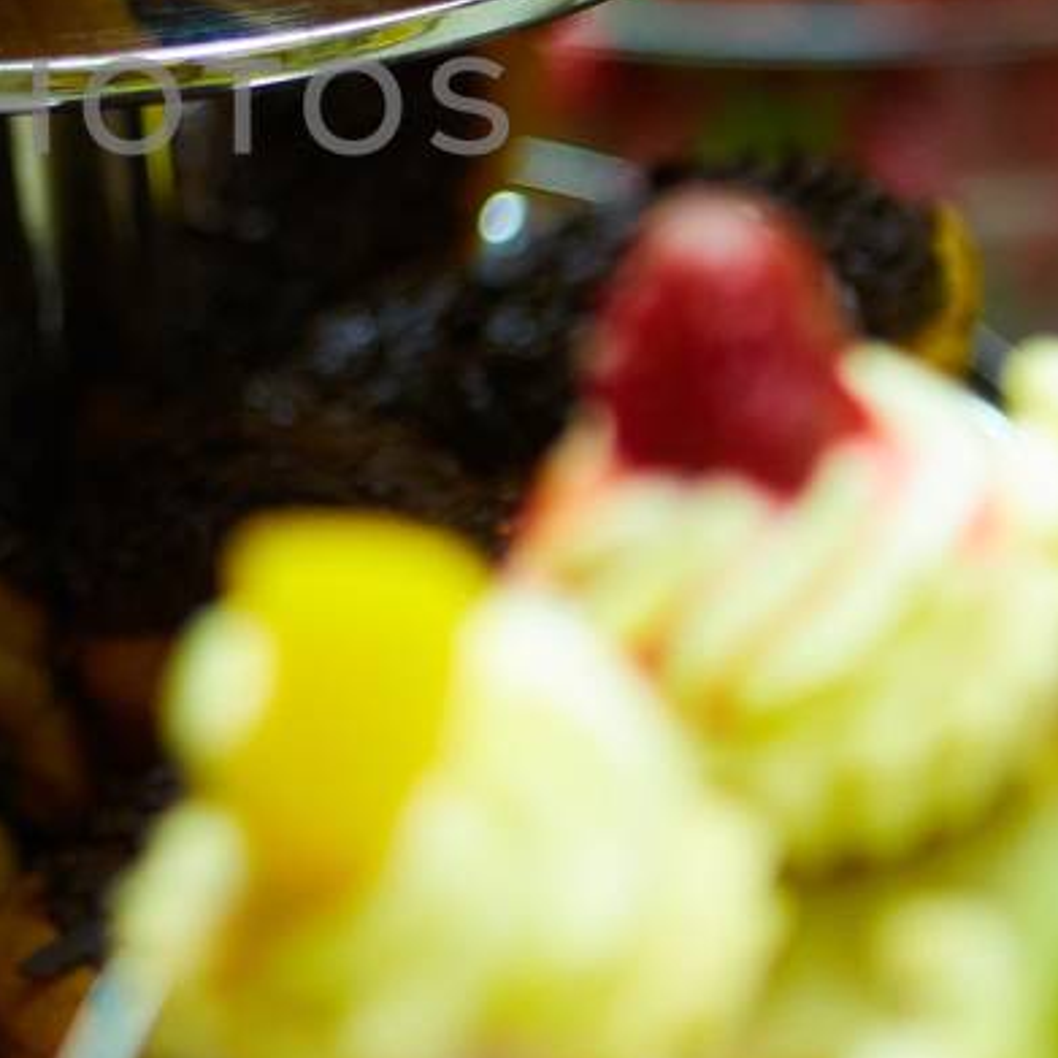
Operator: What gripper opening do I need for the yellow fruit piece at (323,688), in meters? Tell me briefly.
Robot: Roughly 0.02 metres.
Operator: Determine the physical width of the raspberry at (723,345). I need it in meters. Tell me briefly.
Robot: The raspberry at (723,345): about 0.02 metres.
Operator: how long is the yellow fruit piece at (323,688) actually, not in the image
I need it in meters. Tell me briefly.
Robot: Around 0.03 metres, longest side.
